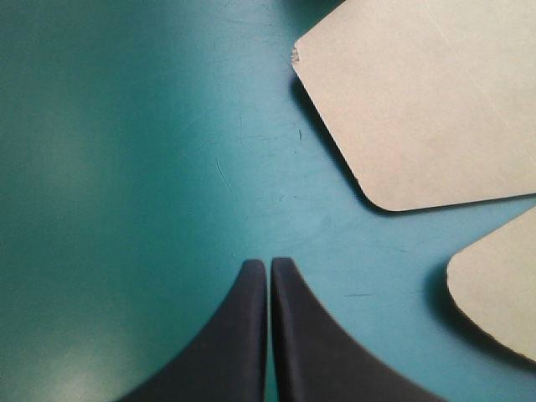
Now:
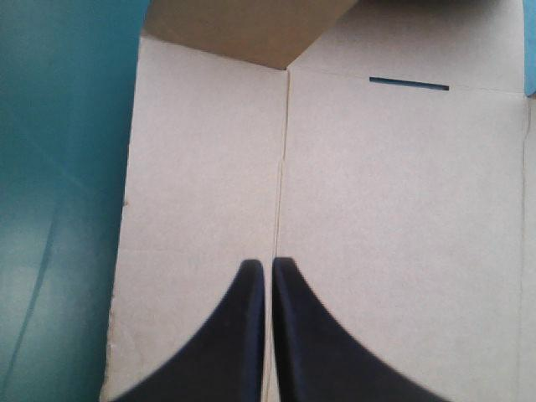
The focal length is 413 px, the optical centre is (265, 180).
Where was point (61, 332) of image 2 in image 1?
[39, 126]
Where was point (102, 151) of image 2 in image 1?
out of view
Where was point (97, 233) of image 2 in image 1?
[73, 44]
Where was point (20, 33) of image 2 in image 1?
out of view
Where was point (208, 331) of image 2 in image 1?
on the gripper
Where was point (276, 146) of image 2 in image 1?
out of view
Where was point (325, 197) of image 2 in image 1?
out of view
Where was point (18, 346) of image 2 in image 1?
out of view
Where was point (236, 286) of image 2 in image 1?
on the gripper
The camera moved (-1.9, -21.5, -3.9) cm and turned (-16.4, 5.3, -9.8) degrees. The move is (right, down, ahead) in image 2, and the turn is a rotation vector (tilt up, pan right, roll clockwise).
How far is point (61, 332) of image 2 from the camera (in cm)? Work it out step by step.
In image 1: (39, 126)
Lens distortion: small
Without the rotation = (39, 126) rotated by (16.4, -5.3, 9.8) degrees = (-15, -59)
Shift in y = -59 − 332 = -391 px
Pixels from centre = -59 − 180 = -239 px
Depth = (focal length × move down − pixels from centre × move ahead) / shift = (413 × (-21.5) − (-239) × (-3.9)) / (-391) = (-8879.5 − 932.1) / (-391) = -9811.6 / (-391) = 25.1 cm
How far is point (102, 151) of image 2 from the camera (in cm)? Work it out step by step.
In image 1: out of view, so can't triangulate
Depth ≈ 26.6 cm
